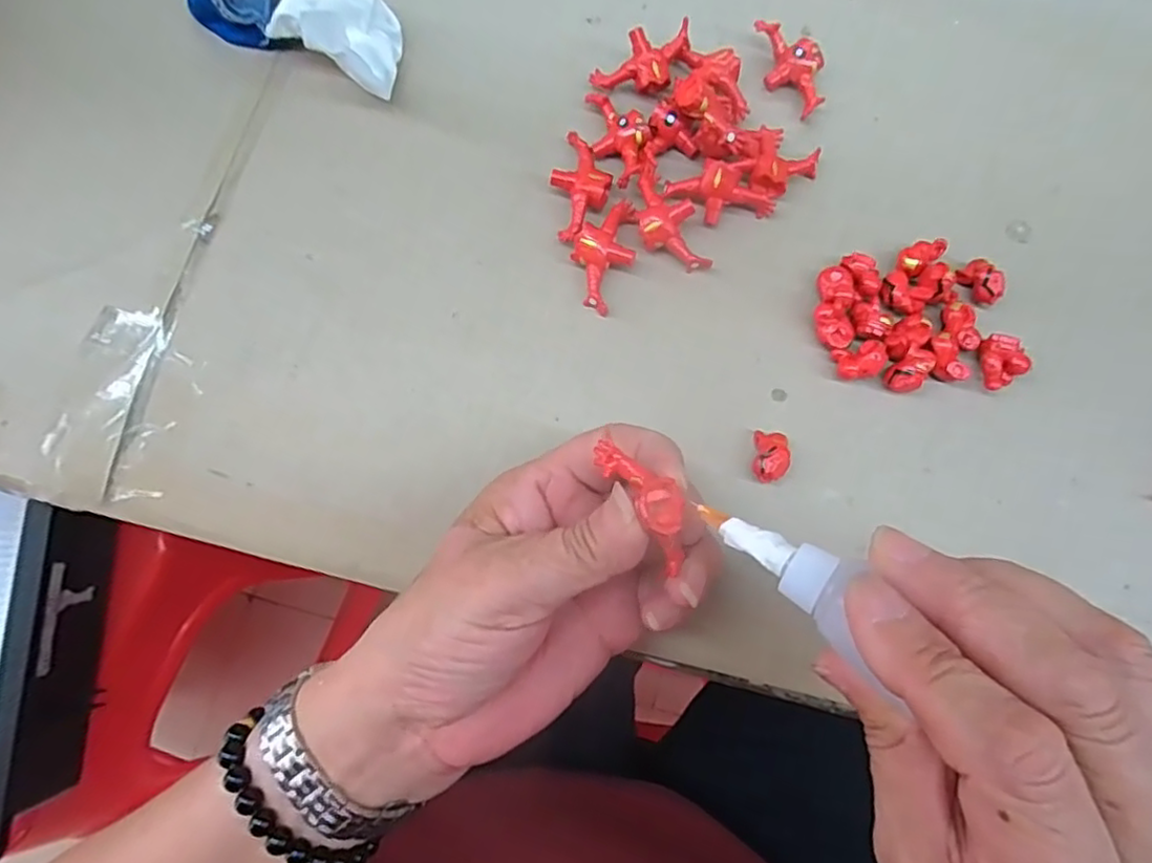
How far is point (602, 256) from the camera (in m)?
0.27
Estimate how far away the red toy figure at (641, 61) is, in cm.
29.7
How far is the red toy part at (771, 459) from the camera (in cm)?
26.7
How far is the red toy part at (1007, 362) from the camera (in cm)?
27.5
